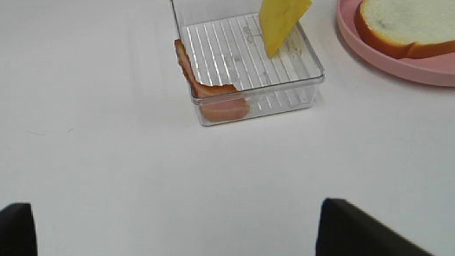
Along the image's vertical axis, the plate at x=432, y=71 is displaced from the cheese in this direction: down.
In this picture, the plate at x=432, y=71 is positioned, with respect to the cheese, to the right.
